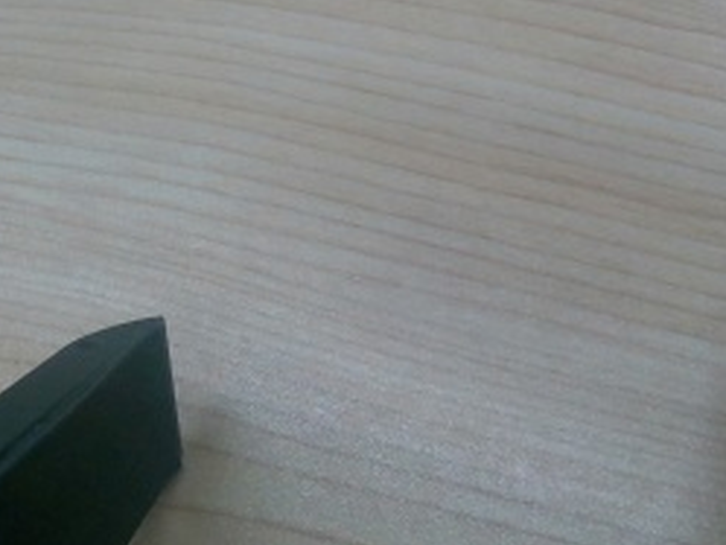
- Could you tell me how far apart pixel column 112, row 292 and pixel column 561, row 502 really are? Tell me briefly.
- Estimated: 3.2 inches.
- How much distance separates the camera from pixel column 400, row 322? Tell me briefly.
- 4.2 inches, roughly.
- Give me the depth of pixel column 365, row 97. Answer in a sentence.
- Pixel column 365, row 97 sits about 5.1 inches away.
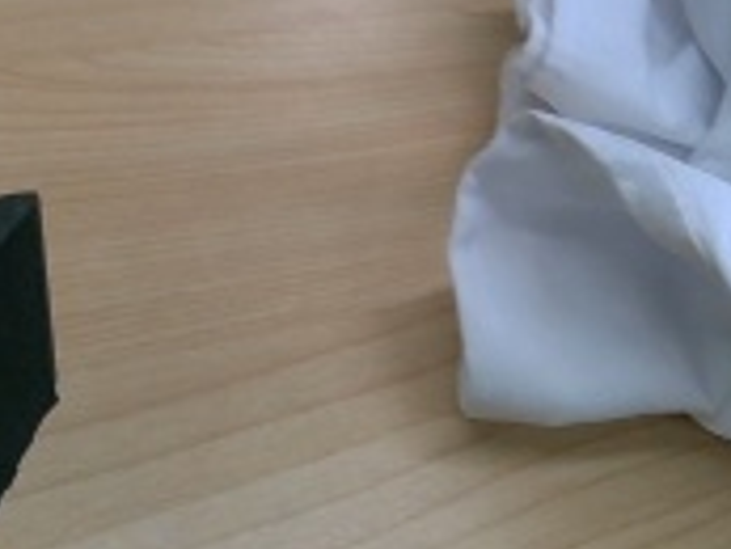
- Could you tell me how far apart pixel column 310, row 521 and pixel column 57, row 238 really are? Tell me briefly.
- Estimated: 3.3 inches.
- How much distance separates the camera from pixel column 411, row 2? Tell me briefly.
- 11.2 inches, roughly.
- Give me the depth of pixel column 57, row 238. Answer in a sentence.
- Pixel column 57, row 238 sits about 8.0 inches away.
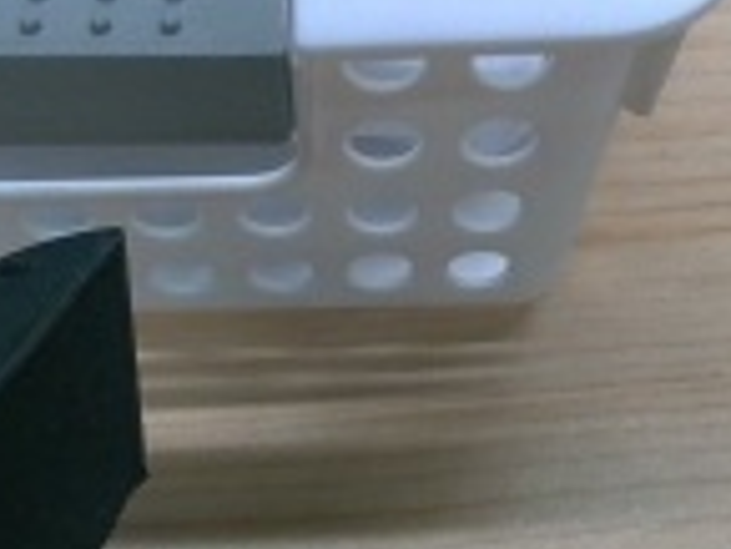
- Could you tell me how far apart pixel column 330, row 521 and pixel column 27, row 496 really are? Tell me briefly.
- Estimated: 3.2 inches.
- How much distance separates the camera from pixel column 607, row 47? Tell me briefly.
- 4.1 inches, roughly.
- Give me the depth of pixel column 330, row 521. Answer in a sentence.
- Pixel column 330, row 521 sits about 6.1 inches away.
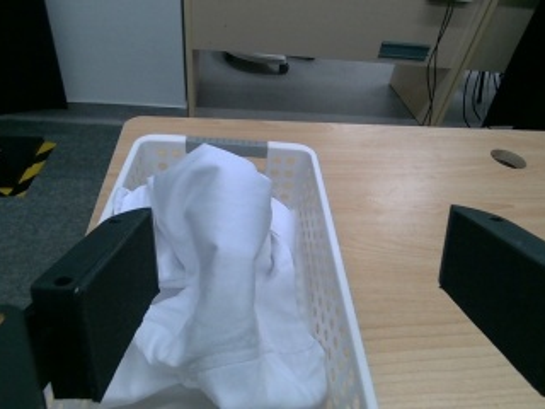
- Could you tell me how far apart pixel column 235, row 322 and pixel column 506, row 302 really are? Tell me briefly.
- Estimated: 5.8 inches.
- How much distance separates the camera from pixel column 414, row 218? Tell me briefly.
- 16.6 inches, roughly.
- Give me the depth of pixel column 292, row 317. Answer in a sentence.
- Pixel column 292, row 317 sits about 11.7 inches away.
